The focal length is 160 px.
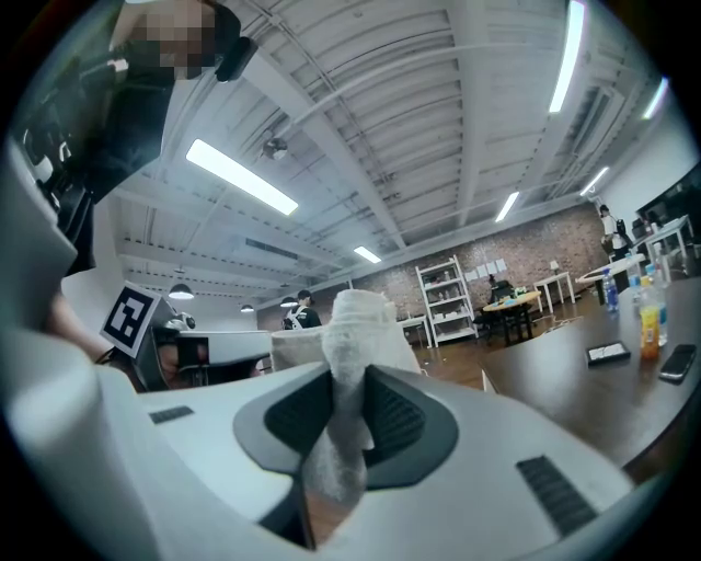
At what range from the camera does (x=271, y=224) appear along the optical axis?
112.22 inches

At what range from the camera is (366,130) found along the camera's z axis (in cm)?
154.0

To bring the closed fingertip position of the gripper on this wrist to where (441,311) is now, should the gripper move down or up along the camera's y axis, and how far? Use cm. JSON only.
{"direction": "down", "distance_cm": 88.7}

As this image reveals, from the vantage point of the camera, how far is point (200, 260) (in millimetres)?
3127

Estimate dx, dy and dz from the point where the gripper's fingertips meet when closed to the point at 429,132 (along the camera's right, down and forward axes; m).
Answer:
(1.024, -1.928, 1.473)

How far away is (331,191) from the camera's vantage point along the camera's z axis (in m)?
2.42

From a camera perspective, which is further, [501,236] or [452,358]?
[501,236]

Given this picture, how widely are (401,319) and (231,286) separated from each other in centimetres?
618.1

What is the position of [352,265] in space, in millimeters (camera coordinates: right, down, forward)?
(56, -418, 5455)

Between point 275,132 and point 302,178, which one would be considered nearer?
point 275,132

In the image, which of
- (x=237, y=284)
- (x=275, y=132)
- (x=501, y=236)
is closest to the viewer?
(x=275, y=132)

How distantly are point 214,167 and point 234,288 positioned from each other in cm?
583.3

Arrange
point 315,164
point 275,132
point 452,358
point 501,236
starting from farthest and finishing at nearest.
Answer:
point 501,236 > point 452,358 > point 315,164 > point 275,132

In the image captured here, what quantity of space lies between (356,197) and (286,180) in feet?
3.96

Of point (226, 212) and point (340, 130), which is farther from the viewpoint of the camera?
point (226, 212)

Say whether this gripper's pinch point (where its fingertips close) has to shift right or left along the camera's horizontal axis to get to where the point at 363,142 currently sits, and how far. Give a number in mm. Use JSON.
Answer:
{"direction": "right", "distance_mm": 162}

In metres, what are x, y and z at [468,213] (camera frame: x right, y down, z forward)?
(3.078, -1.705, 3.621)

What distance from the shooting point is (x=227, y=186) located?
5.792ft

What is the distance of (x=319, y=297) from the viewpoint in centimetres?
608.5

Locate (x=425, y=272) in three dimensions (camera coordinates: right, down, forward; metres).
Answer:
(1.949, -0.156, 4.070)

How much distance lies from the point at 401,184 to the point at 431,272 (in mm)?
2572

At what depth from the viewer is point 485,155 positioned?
1.91 metres

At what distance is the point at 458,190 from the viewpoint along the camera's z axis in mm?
2803

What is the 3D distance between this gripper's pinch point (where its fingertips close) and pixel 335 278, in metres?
5.81

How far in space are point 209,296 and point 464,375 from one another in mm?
8541

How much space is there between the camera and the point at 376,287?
5.28 meters

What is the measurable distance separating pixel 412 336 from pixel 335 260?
3208 mm
